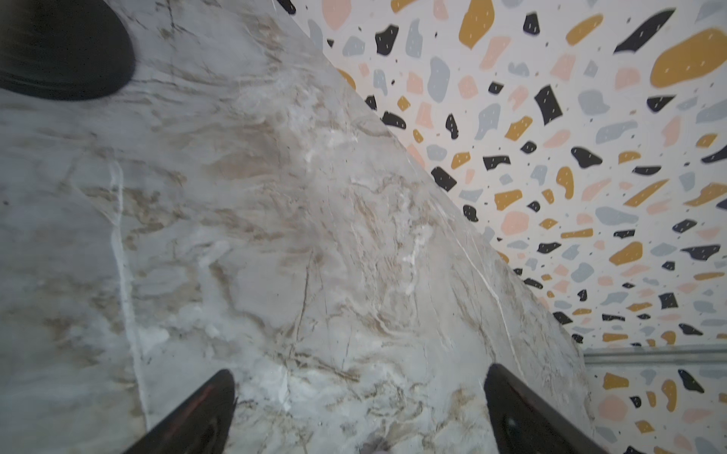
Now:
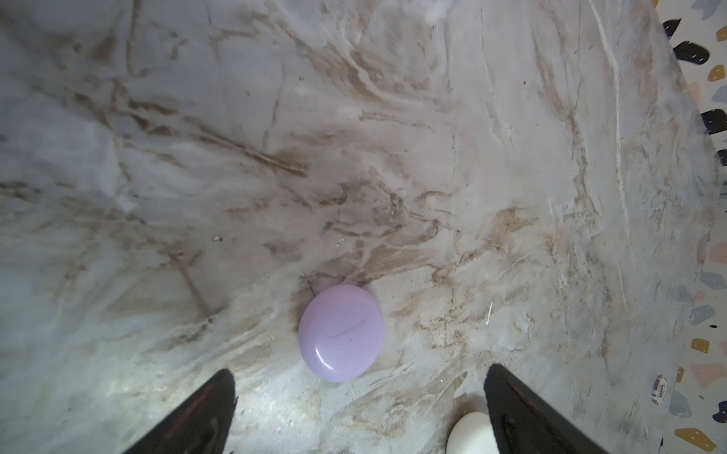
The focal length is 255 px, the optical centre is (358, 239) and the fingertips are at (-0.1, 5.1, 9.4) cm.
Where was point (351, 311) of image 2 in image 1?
out of view
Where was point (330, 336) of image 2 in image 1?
out of view
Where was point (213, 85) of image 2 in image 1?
[325, 340]
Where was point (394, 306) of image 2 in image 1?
out of view
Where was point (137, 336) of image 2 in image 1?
out of view
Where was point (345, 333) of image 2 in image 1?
out of view
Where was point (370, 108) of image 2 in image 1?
[385, 340]
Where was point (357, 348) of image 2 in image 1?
out of view
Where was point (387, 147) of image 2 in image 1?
[394, 360]
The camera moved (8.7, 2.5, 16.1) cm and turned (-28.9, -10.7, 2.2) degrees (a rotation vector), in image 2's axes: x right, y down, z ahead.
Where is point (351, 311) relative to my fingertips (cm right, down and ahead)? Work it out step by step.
In image 1: out of view, so can't triangulate
Depth ~ 13.9 cm
Right of the camera ~ -0.4 cm
Down from the camera ~ 3.7 cm
Offset = (right, down, depth) - fingertips = (-0.4, 3.7, 13.9) - (-0.1, 5.1, 9.4) = (-0.3, -1.4, 4.5) cm
Between the fingers? no
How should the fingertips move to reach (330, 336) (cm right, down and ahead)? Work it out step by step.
In image 1: out of view, so can't triangulate
Depth ~ 13.2 cm
Right of the camera ~ -1.4 cm
Down from the camera ~ 4.7 cm
Offset = (right, down, depth) - fingertips = (-1.4, 4.7, 13.2) - (-0.1, 5.1, 9.4) = (-1.3, -0.4, 3.8) cm
Between the fingers? no
